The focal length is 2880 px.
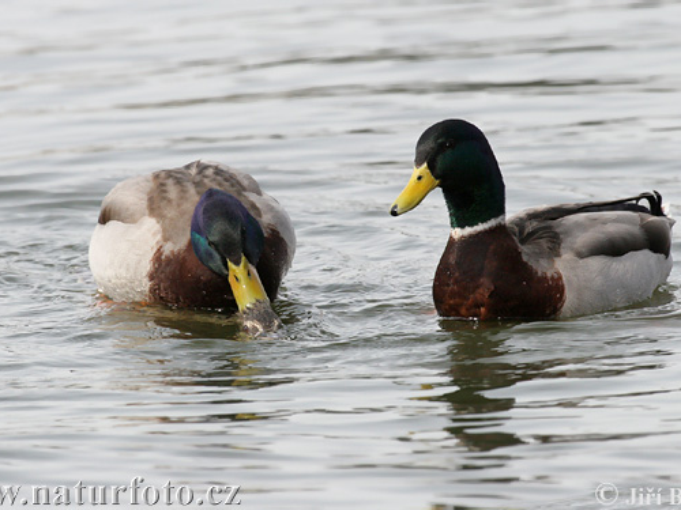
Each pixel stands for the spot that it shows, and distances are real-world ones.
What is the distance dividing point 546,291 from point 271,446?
4.10 meters

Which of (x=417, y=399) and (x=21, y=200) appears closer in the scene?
(x=417, y=399)

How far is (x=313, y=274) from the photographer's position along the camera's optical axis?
1798cm

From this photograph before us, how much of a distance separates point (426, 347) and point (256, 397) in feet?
6.05

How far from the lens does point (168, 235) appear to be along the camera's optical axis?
54.2ft

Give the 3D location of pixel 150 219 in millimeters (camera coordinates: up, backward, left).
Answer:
(208, -16890, 1115)

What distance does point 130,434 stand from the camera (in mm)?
11757

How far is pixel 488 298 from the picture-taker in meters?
15.3

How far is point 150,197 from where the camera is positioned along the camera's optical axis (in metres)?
17.2

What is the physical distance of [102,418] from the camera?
12281 millimetres

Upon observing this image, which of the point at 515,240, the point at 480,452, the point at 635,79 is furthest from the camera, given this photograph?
the point at 635,79

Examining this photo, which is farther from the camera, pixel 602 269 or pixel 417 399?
pixel 602 269

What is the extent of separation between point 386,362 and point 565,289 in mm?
1773

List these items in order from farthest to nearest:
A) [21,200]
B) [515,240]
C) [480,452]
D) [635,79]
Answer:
[635,79] > [21,200] > [515,240] > [480,452]

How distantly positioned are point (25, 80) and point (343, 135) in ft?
18.3

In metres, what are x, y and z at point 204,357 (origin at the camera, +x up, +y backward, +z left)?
(-0.51, -14.41, 0.68)

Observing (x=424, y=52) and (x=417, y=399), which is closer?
(x=417, y=399)

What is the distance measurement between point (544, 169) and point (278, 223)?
218 inches

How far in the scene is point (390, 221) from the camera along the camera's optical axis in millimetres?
20031

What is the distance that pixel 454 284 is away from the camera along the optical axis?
1545cm

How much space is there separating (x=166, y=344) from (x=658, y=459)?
4751 mm

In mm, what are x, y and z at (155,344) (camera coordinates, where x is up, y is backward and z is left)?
(-466, -14929, 957)

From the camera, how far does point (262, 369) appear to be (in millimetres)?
13789
